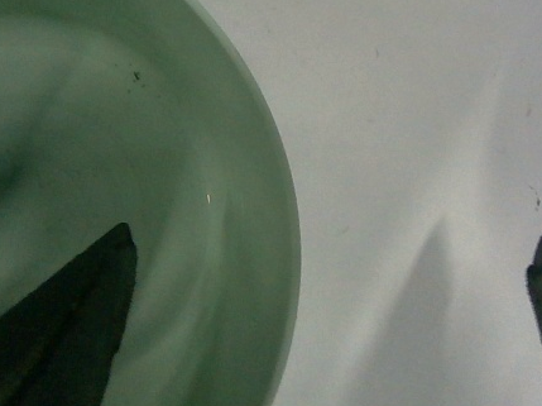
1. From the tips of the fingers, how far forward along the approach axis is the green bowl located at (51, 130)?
about 2.6 centimeters
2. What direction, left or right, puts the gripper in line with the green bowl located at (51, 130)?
left
